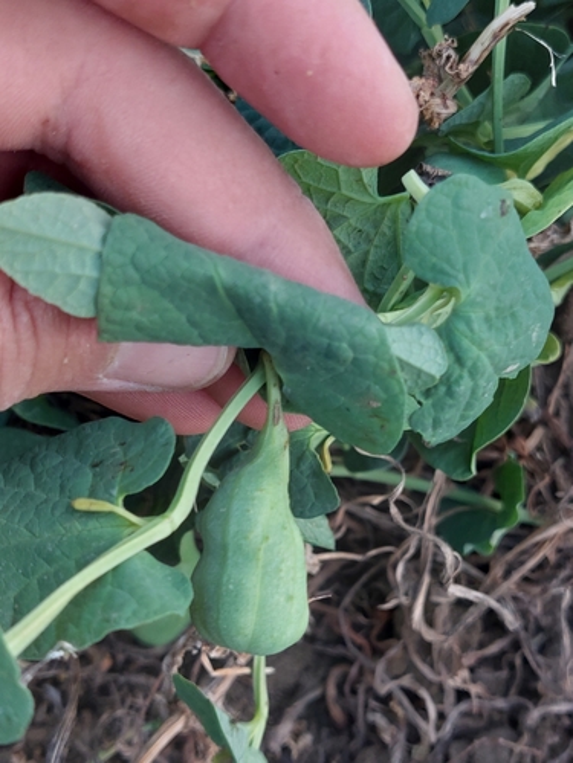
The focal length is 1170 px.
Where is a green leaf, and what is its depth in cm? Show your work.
Pixel: (254, 316)
Edge pixels: (104, 252), (404, 402)
Size in pixels = sqrt((404 - 104)^2 + (402 - 252)^2) = 335 px
True size ≈ 4.6 cm
Distance = focal length * true size / size in pixels = 1170 * 4.6 / 335 = 16.1 cm
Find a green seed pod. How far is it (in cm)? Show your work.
Pixel: (252, 551)
Edge pixels: (243, 649), (268, 374)
Size in pixels = sqrt((268 - 243)^2 + (649 - 374)^2) = 276 px
True size ≈ 4.0 cm
Distance = focal length * true size / size in pixels = 1170 * 4.0 / 276 = 17.0 cm
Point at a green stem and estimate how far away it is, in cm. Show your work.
Pixel: (142, 534)
Edge pixels: (14, 656), (262, 363)
Size in pixels = sqrt((262 - 14)^2 + (656 - 363)^2) = 384 px
True size ≈ 5.3 cm
Distance = focal length * true size / size in pixels = 1170 * 5.3 / 384 = 16.1 cm
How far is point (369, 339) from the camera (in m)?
0.156
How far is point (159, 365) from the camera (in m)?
0.192
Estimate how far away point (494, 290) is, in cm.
17.0
